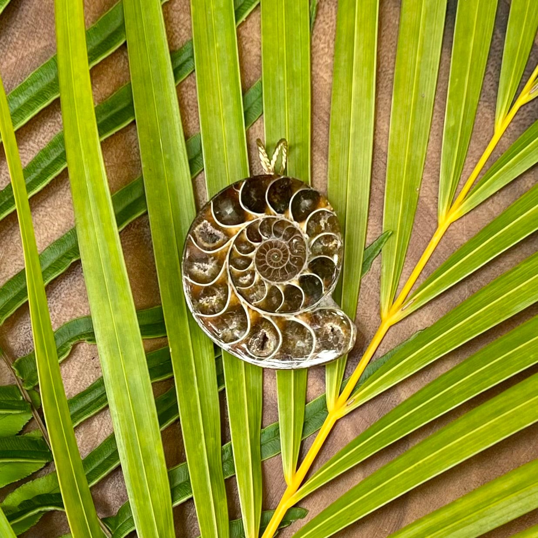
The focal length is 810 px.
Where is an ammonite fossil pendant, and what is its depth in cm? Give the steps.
Position in the image: (267, 273)
Opposite edges: (241, 179), (294, 367)
Size in pixels = sqrt((294 - 241)^2 + (367 - 179)^2) = 195 px
Real size: about 4.3 cm
Depth = focal length * real size / size in pixels = 810 * 4.3 / 195 = 17.9 cm
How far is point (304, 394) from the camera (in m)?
0.18
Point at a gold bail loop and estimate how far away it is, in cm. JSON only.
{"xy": [275, 154], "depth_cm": 18.1}
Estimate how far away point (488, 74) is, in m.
0.19
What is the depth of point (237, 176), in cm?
18.2
